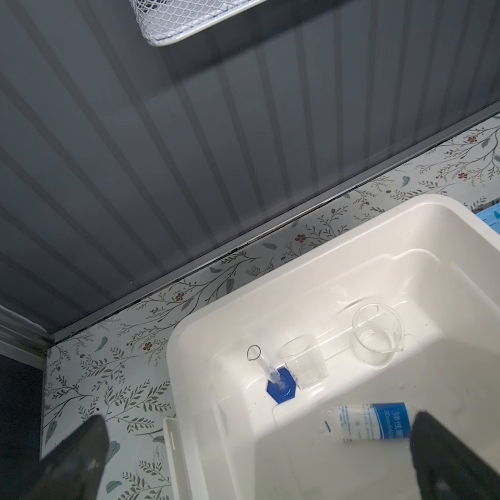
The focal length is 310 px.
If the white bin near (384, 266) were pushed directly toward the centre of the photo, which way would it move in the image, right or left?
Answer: left
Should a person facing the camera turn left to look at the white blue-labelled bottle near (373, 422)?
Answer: yes
